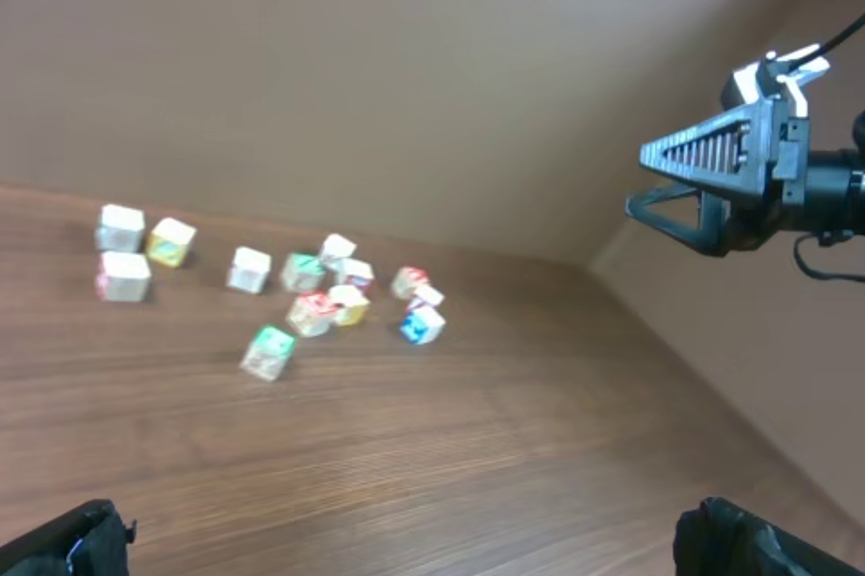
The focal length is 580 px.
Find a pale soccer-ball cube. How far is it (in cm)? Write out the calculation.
Pixel: (124, 268)
Opposite edges: (123, 253), (123, 300)
Size in the image = 300 - 253 = 47 px
Actual size ≈ 3.8 cm
Distance = focal length * actual size / size in the image = 580 * 3.8 / 47 = 46.9 cm
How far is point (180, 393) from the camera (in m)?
0.433
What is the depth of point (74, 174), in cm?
55.0
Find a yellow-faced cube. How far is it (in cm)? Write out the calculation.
Pixel: (171, 235)
Opposite edges: (161, 263), (177, 221)
Size in the image = sqrt((177 - 161)^2 + (263 - 221)^2) = 45 px
Actual size ≈ 4.2 cm
Distance = focal length * actual size / size in the image = 580 * 4.2 / 45 = 54.1 cm
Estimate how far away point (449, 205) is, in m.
0.855
